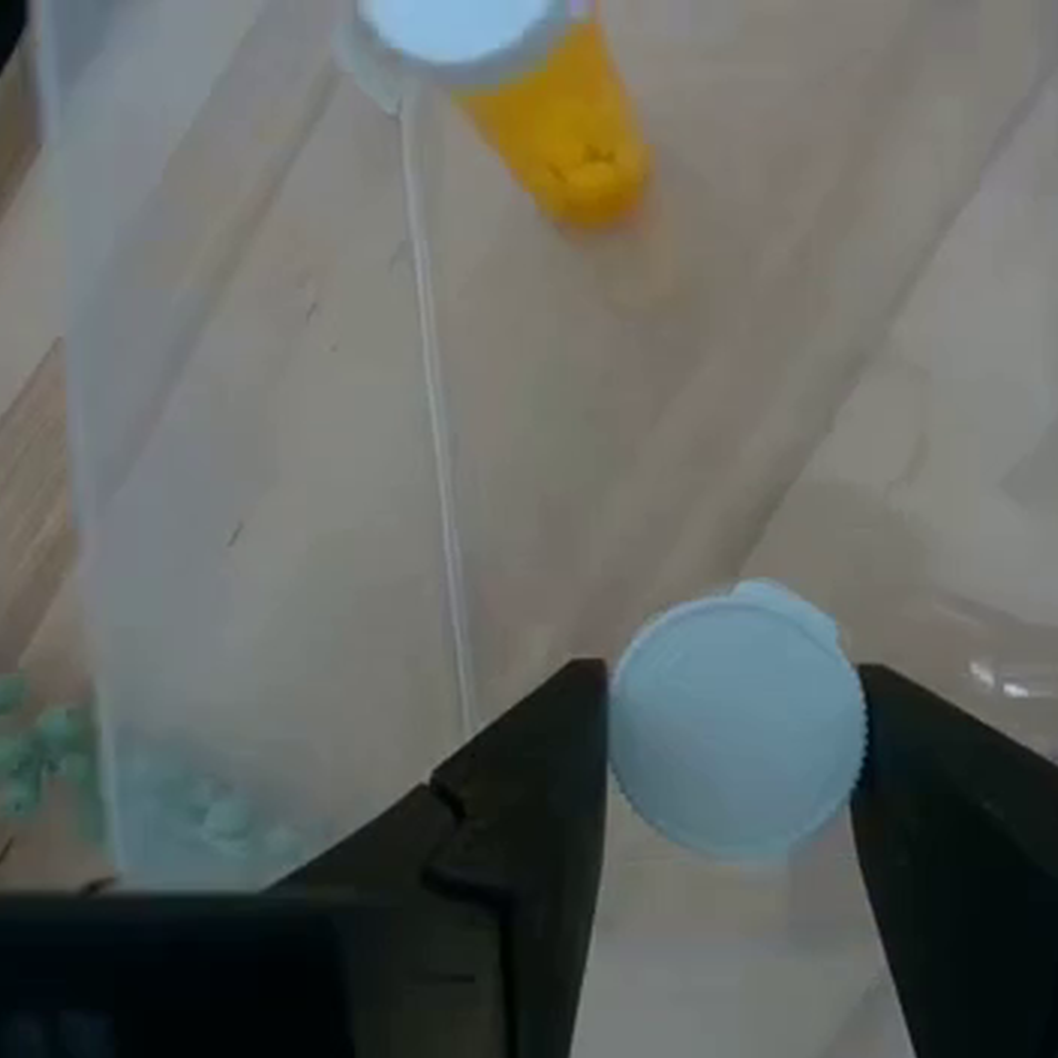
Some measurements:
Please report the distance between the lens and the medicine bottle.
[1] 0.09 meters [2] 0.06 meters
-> 1
